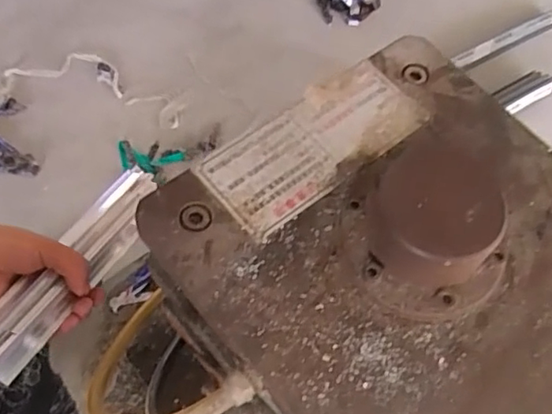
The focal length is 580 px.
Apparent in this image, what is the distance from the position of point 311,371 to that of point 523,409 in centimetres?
10.4

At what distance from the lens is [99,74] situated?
1796 millimetres

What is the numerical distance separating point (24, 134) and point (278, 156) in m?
1.509

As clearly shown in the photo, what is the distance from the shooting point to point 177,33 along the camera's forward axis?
76.86 inches

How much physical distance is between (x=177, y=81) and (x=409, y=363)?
5.704ft

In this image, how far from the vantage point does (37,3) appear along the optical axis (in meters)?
2.133

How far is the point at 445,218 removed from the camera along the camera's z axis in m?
0.271

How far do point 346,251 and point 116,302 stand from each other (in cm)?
33.1

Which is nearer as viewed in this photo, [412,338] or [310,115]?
[412,338]

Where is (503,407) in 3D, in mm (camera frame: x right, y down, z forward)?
(110, 97, 273)

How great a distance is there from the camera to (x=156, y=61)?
1.907 meters

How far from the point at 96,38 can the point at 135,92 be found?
0.224 meters

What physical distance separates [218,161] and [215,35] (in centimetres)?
171.9

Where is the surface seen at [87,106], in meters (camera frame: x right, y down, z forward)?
(-0.548, -0.290, 1.724)

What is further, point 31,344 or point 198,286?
point 31,344

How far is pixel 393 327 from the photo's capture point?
28.9cm

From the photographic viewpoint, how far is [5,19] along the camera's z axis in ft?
6.780

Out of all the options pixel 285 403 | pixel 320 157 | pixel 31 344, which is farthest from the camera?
pixel 31 344

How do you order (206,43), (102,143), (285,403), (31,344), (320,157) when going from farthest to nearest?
(206,43), (102,143), (31,344), (320,157), (285,403)

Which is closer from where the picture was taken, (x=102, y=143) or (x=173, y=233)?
(x=173, y=233)

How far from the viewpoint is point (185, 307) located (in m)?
0.347

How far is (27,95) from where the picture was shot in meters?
1.715

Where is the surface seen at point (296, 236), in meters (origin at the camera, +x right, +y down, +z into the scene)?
(0.011, 0.016, 0.311)
